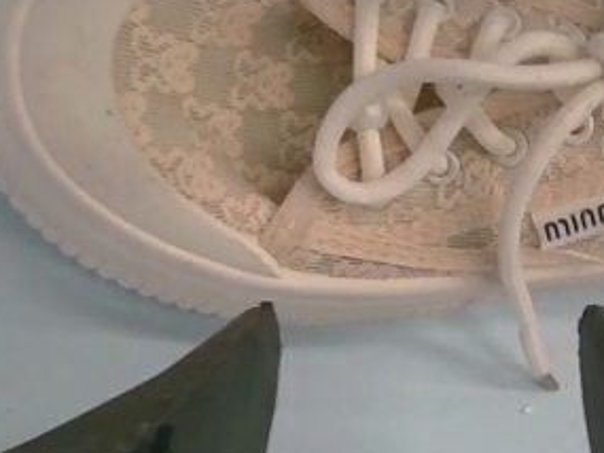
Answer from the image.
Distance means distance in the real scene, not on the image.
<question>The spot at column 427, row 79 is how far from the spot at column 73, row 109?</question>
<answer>About 73mm</answer>
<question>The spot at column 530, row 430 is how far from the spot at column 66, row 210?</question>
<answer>About 145mm</answer>
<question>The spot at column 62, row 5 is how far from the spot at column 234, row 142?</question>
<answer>About 46mm</answer>
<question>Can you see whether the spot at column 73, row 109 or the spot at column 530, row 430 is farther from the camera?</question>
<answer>The spot at column 530, row 430</answer>
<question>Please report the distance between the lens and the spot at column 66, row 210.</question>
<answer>About 188mm</answer>
